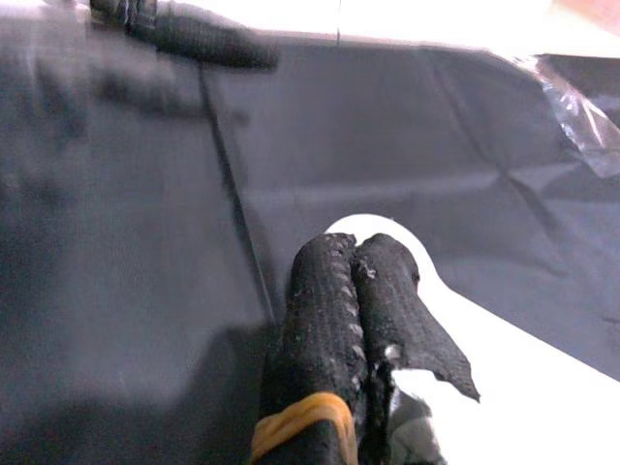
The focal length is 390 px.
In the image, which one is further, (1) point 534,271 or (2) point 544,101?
(2) point 544,101

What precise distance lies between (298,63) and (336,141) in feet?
0.252

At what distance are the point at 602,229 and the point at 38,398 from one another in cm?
33.4

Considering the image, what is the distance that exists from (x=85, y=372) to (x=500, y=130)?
314 mm

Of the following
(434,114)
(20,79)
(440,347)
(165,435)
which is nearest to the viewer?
(440,347)

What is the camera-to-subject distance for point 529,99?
0.351 metres

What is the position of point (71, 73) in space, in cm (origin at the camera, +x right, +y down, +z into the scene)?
(-13.4, -8.8, 22.0)

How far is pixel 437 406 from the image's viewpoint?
0.054 m

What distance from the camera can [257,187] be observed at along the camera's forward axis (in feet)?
0.697

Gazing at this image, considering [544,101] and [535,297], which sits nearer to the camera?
[535,297]

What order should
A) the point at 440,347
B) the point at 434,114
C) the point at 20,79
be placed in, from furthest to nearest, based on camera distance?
the point at 434,114 → the point at 20,79 → the point at 440,347

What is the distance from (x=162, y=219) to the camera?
18.6 cm

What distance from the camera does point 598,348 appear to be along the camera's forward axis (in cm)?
21.5

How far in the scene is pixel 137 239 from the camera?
6.97 inches

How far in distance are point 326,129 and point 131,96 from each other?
0.117m

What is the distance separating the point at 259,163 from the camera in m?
0.222

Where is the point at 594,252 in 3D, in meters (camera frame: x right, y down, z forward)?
(0.187, 0.015, 0.260)

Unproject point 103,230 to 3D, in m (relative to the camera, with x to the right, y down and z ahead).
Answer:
(-0.092, 0.000, 0.175)

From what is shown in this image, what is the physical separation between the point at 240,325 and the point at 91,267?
0.220 ft

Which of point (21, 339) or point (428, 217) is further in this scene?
point (428, 217)

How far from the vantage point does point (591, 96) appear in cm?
39.0

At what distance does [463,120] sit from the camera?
30.3 cm

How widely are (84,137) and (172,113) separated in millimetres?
48
